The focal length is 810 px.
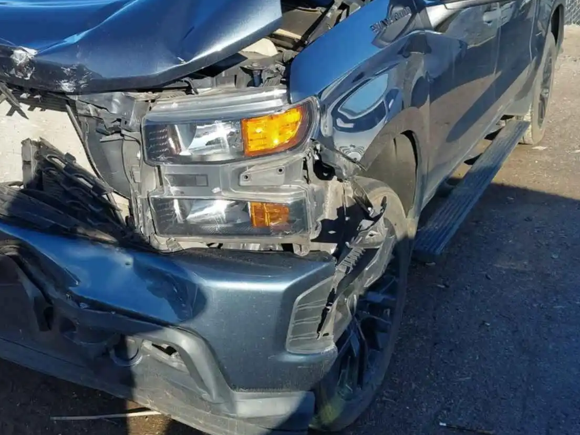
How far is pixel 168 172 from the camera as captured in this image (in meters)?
2.32

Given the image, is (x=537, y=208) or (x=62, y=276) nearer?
(x=62, y=276)

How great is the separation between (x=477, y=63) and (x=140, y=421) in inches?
96.0

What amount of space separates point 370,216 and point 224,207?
63 centimetres

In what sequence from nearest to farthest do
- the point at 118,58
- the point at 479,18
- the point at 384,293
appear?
the point at 118,58
the point at 384,293
the point at 479,18

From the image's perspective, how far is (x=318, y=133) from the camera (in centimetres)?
240

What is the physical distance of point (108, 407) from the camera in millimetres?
3216

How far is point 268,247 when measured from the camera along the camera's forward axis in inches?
95.7

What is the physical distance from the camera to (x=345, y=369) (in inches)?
119

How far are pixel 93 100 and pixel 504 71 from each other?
10.5ft

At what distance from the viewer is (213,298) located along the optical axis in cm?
229

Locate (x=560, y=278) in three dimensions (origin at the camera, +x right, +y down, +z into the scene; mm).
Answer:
(1412, 315, 4427)

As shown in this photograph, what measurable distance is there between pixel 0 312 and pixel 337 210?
115 cm

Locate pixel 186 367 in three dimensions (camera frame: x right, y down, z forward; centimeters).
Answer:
(-30, 44, 240)

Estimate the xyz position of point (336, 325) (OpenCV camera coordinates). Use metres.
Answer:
(0.14, 0.34, 2.62)

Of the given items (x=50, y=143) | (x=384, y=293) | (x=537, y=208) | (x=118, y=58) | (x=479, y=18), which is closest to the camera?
(x=118, y=58)

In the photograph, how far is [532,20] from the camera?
5554mm

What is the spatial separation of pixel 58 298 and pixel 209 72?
0.81 meters

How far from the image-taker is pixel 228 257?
2361mm

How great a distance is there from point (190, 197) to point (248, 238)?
21cm

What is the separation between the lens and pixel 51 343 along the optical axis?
258 cm

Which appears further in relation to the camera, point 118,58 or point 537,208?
point 537,208
